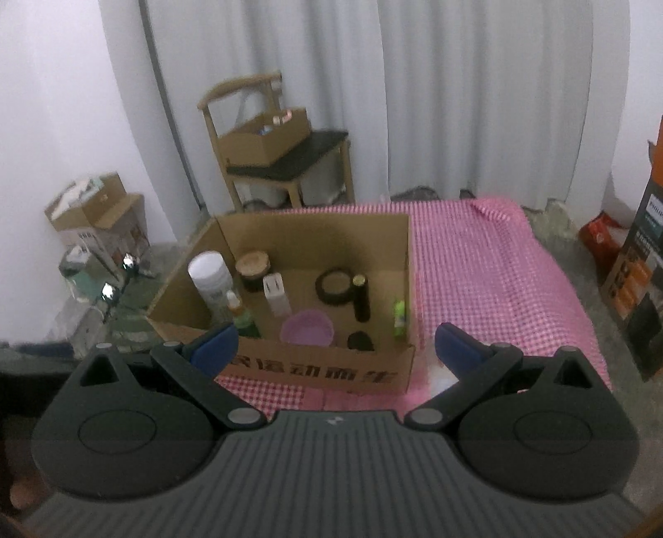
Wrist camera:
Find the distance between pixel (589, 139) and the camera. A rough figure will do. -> 101 centimeters
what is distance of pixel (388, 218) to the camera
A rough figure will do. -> 42 centimeters
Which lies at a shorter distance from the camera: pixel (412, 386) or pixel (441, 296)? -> Pixel (412, 386)
